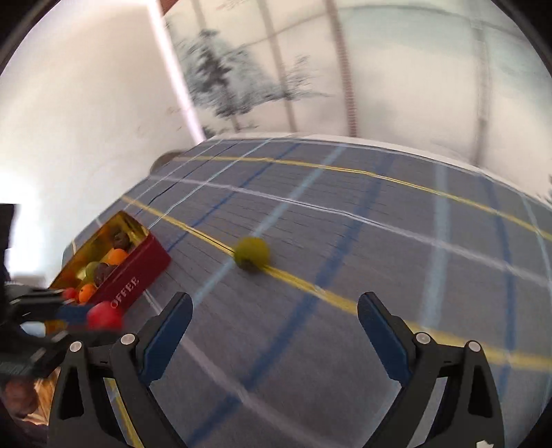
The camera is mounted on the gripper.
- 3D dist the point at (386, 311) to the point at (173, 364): 18 cm
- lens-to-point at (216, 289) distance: 21 cm
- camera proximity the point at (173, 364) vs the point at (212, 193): the point at (173, 364)
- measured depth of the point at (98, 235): 29 cm
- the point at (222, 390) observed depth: 13 cm
